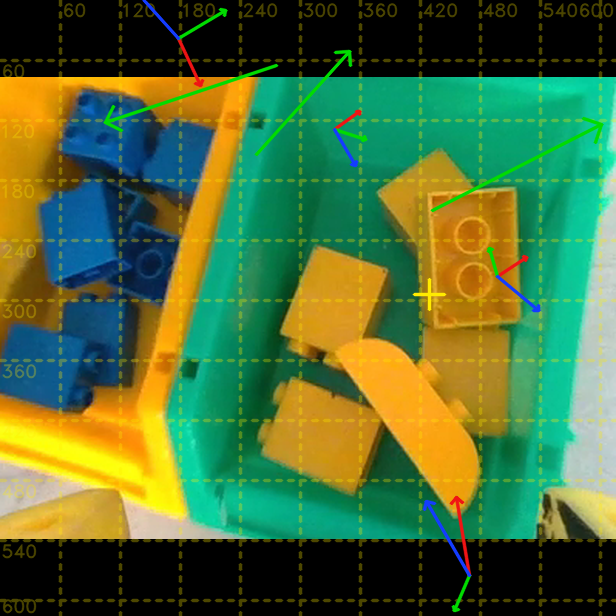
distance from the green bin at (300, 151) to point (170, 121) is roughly 7.0 centimetres
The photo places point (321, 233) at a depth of 27.9 centimetres.
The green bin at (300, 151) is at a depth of 24.4 centimetres.
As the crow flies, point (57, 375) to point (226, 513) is 9.4 centimetres.
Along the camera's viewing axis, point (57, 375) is 25.9 centimetres out.
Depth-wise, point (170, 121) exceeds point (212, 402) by 6.7 centimetres.
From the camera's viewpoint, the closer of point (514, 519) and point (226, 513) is point (514, 519).
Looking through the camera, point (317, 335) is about 23.7 centimetres away.
